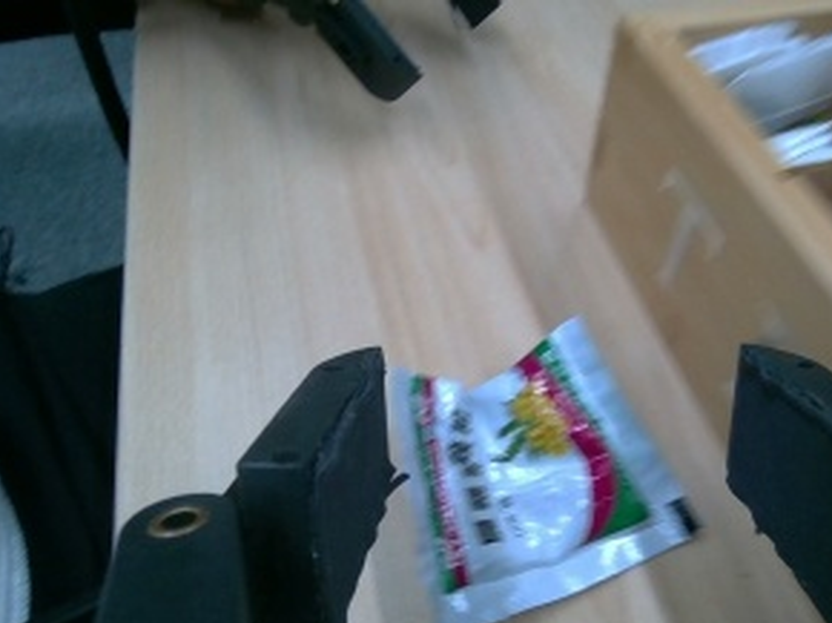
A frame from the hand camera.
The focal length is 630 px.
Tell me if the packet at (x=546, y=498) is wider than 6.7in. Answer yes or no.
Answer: No.
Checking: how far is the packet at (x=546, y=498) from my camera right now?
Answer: Roughly 170mm.
